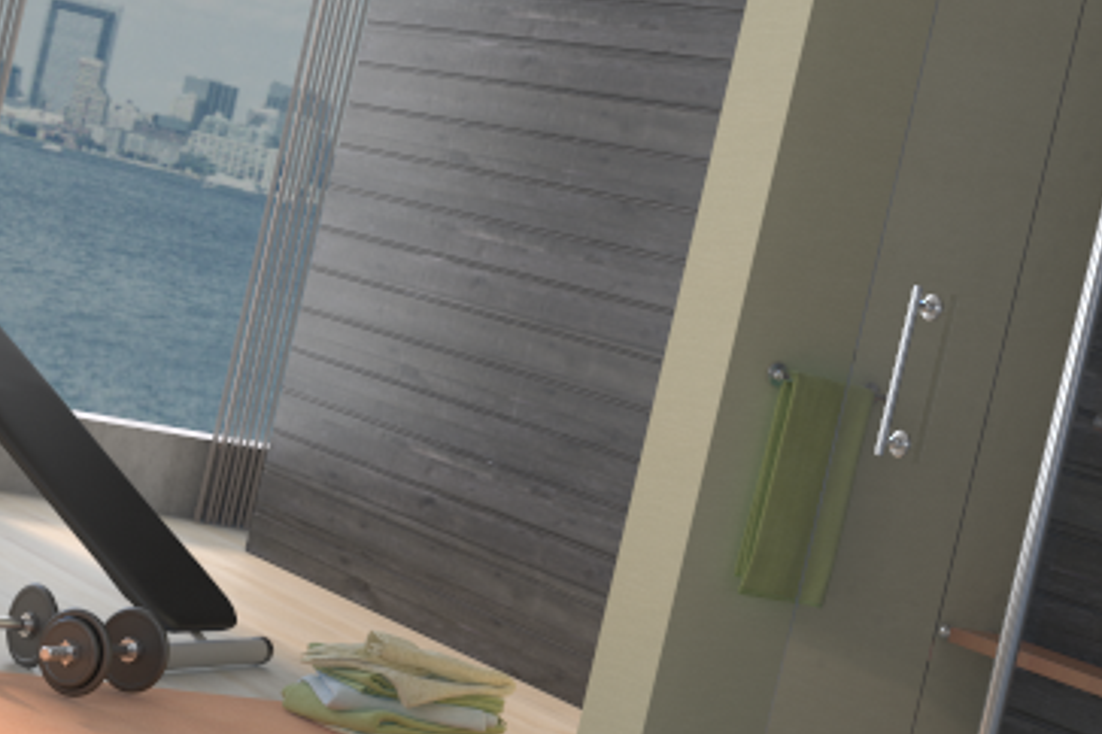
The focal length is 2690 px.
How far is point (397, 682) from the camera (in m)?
5.74
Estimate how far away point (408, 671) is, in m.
5.69
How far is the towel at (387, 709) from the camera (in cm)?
576.2
